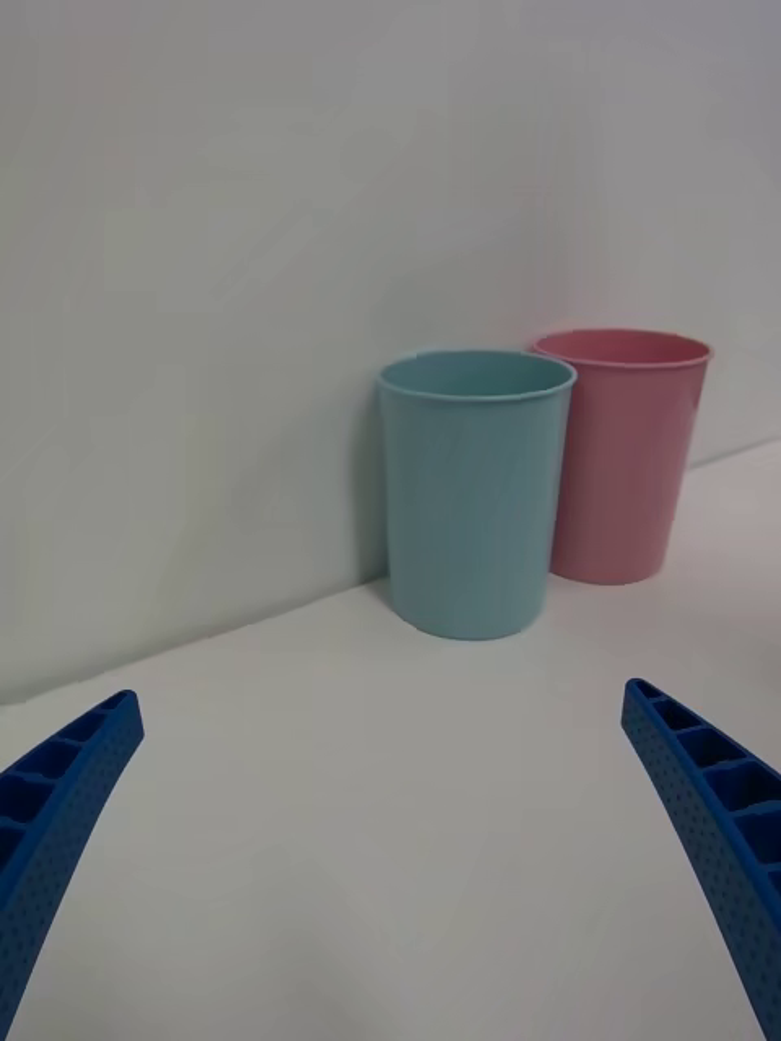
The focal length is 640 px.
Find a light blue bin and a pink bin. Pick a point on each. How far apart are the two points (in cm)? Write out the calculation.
Light blue bin: at (472, 467), depth ≈ 49.2 cm
Pink bin: at (633, 413), depth ≈ 55.6 cm
Gap in the image plane ≈ 15.8 cm
Depth gap = 55.6 - 49.2 = 6.4 cm
Distance = √(gap in the image plane² + depth gap²) = √(15.8² + 6.4²) = 17.0 cm
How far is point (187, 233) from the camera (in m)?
0.462
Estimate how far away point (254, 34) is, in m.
0.436
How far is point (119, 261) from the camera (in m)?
0.447
